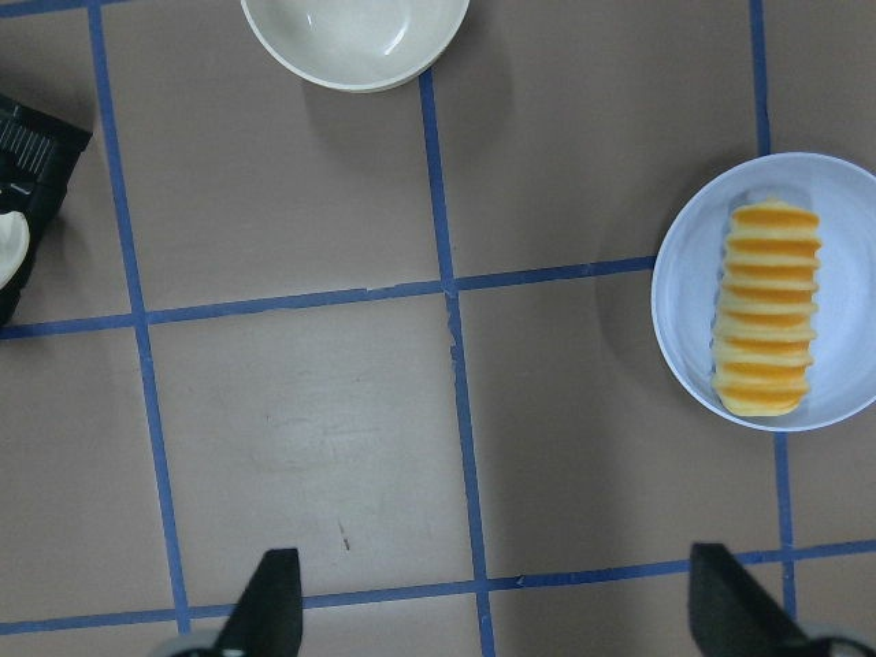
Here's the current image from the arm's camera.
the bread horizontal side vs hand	right
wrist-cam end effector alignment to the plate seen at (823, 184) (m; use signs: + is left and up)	[-0.261, +0.129]
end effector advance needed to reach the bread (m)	0.281
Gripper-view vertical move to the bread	up
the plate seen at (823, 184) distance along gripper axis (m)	0.317
